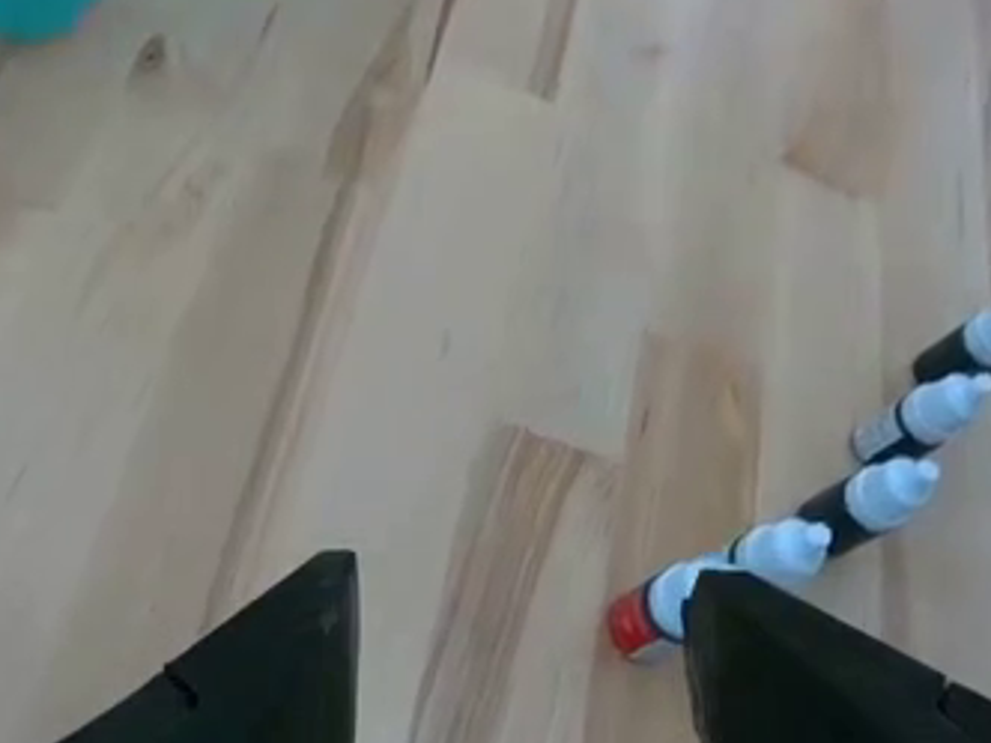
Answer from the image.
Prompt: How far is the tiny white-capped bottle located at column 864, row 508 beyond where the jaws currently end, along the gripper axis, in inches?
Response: 5.6 inches

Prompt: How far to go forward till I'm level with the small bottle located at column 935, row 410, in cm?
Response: 16.7 centimeters

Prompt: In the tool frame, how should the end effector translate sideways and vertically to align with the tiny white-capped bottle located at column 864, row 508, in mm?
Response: 103 millimeters to the right, 54 millimeters down

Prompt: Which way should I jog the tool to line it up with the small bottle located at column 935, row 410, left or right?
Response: Right

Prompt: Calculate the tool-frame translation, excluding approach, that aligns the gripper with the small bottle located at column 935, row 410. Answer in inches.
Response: 5.2 inches to the right, 1.3 inches down

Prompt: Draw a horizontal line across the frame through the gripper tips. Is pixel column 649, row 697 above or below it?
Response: Below

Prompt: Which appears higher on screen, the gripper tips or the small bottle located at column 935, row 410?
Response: The small bottle located at column 935, row 410

